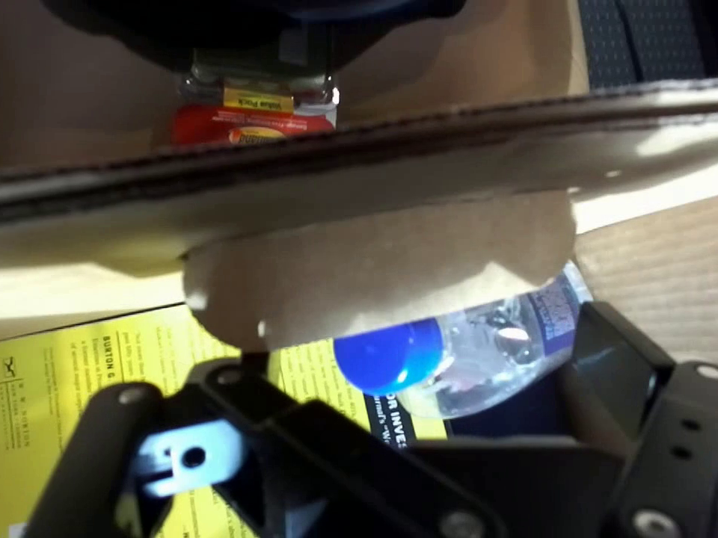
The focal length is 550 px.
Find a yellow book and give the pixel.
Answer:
(43, 426)

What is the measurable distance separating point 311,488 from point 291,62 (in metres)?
0.286

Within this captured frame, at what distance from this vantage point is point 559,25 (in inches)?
17.32

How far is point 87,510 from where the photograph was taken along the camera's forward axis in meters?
0.078

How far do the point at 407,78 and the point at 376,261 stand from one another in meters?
0.298

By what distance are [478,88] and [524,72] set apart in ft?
0.145

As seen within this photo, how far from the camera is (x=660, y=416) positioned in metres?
0.099

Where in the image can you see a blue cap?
(390, 354)

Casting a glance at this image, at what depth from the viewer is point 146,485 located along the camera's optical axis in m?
0.102

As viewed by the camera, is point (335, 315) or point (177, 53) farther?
point (177, 53)

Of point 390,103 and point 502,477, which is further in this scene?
point 390,103

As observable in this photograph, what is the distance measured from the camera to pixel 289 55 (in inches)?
12.67

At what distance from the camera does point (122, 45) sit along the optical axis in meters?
0.313

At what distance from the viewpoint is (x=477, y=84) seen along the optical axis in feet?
1.362

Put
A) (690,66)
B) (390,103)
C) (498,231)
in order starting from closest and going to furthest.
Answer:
(498,231) < (390,103) < (690,66)

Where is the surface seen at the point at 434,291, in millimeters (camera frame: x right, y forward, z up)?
(17, 127, -5)

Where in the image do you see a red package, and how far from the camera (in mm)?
(251, 123), 331 mm

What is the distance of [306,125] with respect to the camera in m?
0.344

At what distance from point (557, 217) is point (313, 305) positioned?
61mm

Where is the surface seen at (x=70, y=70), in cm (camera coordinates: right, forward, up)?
(-16.7, 31.0, 11.5)
